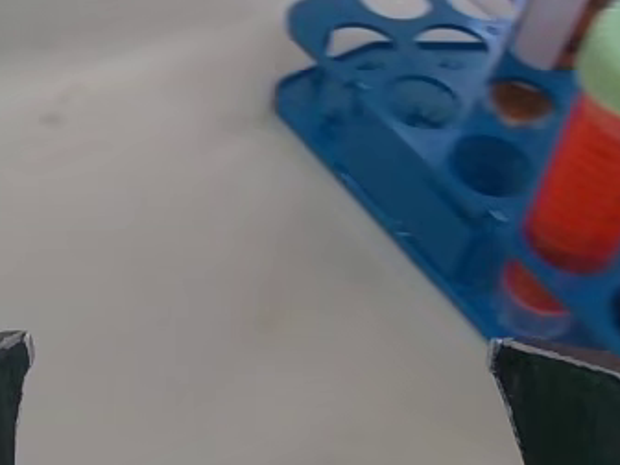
Prompt: camera to pixel 345,237 distance pls
No need to be exact.
Response: 284 mm

Prompt: For pixel 469,251 and pixel 548,373, how much farther from the camera is the first? No need to be exact.
Response: 158 mm

Prompt: How far away does pixel 268,111 sit from the point where this was shot? No need to be exact.
Response: 314 mm

Prompt: Is pixel 340,203 out past 100 mm from the camera? Yes or no?
Response: Yes

Prompt: 600 mm: is pixel 373,194 farther than that from the camera? Yes or no?
Response: No

Prompt: Straight-line distance, pixel 268,111 to pixel 345,237? No need to be exact.
Response: 69 mm

Prompt: Depth to pixel 476,74, please. No need to be exact.
Response: 279 mm

